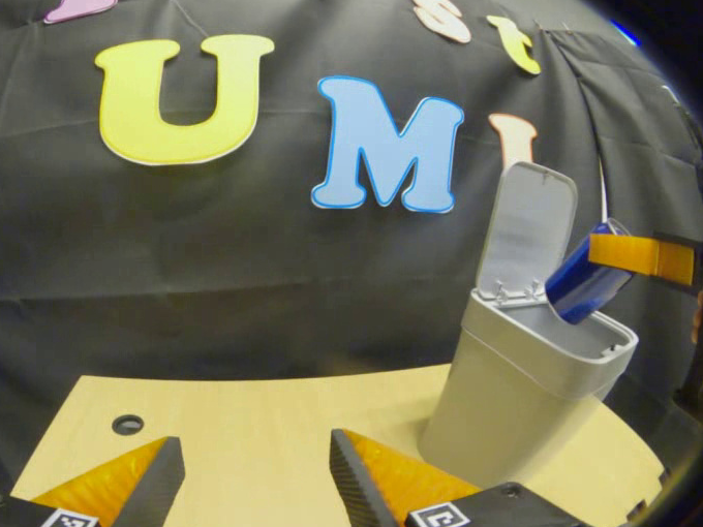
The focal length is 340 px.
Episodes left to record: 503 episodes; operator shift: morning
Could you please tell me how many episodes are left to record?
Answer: There are 503 episodes left to record.
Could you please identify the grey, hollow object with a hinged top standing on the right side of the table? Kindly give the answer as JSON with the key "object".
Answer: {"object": "trash bin"}
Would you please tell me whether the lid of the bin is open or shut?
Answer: The lid of the bin is open.
Estimate how far from the lens pixel (x=241, y=462) is.
Answer: 372mm
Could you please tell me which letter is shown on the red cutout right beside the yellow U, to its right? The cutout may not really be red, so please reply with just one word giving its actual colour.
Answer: Blue
Work out which of pixel (x=95, y=495) and pixel (x=262, y=445) is closer to the camera.
Answer: Pixel (x=95, y=495)
Tell me whether the black cloth wall at (x=56, y=254) is closer to the camera than the garbage bin at (x=515, y=399).
Answer: No
